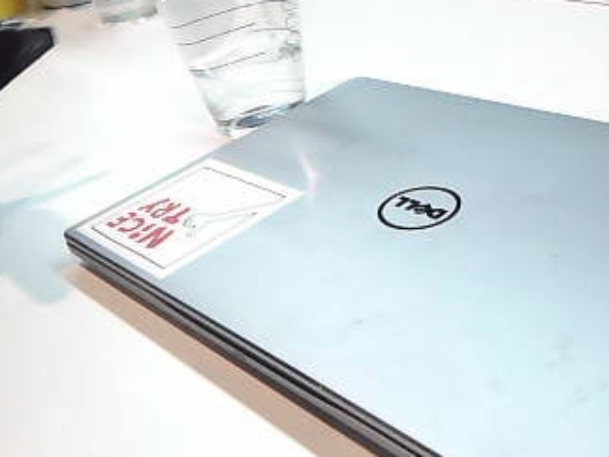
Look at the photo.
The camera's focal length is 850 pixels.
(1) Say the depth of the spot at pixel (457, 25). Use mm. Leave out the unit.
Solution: 689
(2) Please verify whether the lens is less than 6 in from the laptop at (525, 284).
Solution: No.
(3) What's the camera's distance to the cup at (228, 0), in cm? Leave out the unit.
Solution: 51.9
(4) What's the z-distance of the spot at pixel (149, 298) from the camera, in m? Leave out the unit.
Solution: 0.407
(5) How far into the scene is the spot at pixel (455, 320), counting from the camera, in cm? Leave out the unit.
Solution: 32.9
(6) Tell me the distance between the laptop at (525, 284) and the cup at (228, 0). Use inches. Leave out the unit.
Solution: 10.9
